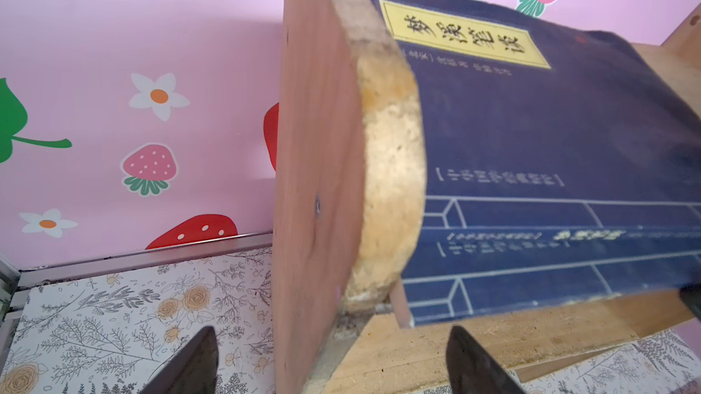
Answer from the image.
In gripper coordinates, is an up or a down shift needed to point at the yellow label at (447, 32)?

up

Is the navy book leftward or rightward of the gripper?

right

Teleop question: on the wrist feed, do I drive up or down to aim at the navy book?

up

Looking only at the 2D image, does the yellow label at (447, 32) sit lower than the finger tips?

no

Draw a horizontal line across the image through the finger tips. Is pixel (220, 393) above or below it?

below

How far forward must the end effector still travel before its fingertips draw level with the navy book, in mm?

approx. 32 mm

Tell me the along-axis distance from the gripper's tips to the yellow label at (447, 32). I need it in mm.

approx. 101 mm

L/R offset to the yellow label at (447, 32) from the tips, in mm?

right by 59 mm

